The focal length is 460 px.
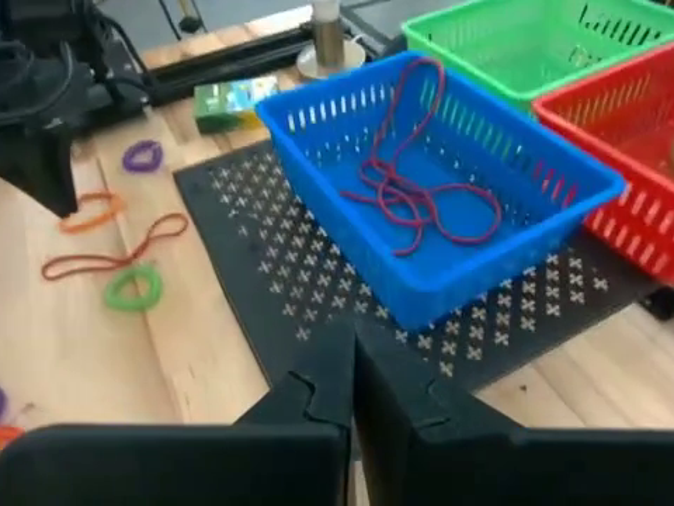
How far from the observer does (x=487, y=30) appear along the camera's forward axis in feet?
1.125

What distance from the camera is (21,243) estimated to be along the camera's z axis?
1.480 feet

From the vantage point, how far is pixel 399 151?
0.971 feet

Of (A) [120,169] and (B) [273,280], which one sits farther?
(A) [120,169]

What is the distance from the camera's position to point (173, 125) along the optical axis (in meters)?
0.581

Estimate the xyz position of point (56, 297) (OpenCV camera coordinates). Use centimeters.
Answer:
(-25.9, 4.1, 40.6)

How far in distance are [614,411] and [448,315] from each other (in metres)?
0.194

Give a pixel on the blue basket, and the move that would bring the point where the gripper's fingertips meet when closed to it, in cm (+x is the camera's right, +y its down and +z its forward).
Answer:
(431, 167), offset (5.4, -7.3, 18.0)

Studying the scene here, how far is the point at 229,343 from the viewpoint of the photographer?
371 mm

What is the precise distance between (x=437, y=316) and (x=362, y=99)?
0.144 metres

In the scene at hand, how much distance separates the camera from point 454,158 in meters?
0.280

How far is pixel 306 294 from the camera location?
0.235 m

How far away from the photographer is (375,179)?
28.6cm

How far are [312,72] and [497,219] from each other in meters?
0.451

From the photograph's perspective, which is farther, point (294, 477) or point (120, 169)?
point (120, 169)

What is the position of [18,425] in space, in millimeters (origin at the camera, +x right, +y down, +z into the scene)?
(-240, 130, 328)

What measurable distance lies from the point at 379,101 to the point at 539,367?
9.10 inches

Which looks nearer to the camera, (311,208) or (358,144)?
(311,208)
